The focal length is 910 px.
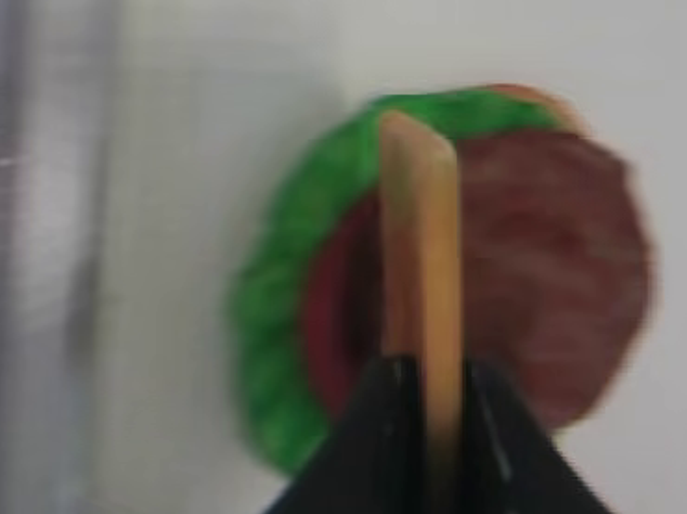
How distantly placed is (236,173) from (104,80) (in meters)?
0.04

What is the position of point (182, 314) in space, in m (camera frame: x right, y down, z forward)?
(-0.043, 0.015, 0.256)

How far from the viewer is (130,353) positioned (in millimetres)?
253

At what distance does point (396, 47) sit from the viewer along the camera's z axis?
0.873 feet

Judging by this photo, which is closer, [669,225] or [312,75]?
[312,75]

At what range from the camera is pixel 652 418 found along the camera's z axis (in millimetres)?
312

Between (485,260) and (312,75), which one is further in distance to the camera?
(312,75)

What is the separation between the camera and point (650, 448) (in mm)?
313

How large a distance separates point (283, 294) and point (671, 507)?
17.5 cm

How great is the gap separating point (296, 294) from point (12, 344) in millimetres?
72

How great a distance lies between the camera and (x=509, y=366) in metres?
0.23

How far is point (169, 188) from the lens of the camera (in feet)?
0.82

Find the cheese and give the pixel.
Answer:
(420, 218)

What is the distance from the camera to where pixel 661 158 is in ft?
0.98

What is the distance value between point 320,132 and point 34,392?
0.10 meters

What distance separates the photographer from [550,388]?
23.8 cm

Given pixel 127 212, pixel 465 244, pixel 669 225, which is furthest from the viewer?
pixel 669 225

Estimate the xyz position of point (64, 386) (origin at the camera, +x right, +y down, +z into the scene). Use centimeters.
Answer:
(-7.1, 3.3, 24.7)
